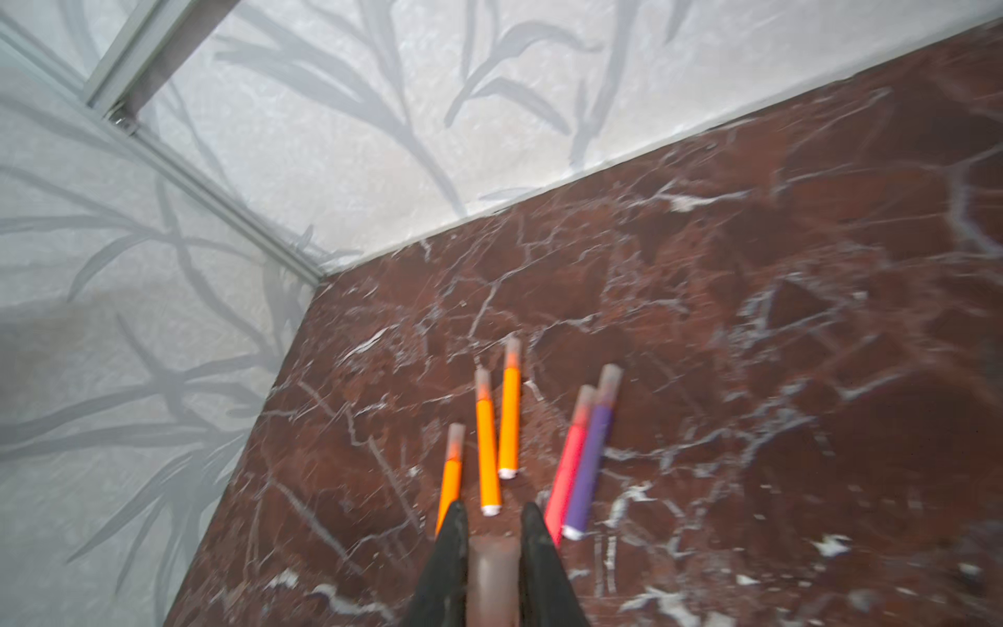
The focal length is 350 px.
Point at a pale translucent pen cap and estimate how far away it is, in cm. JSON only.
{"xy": [611, 375], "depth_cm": 31.0}
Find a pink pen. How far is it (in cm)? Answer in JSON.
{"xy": [583, 406], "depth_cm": 30.7}
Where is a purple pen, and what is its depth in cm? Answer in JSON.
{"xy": [576, 521], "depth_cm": 26.5}
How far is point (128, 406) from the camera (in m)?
0.51
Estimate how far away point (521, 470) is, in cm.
31.9
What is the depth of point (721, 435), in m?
0.26
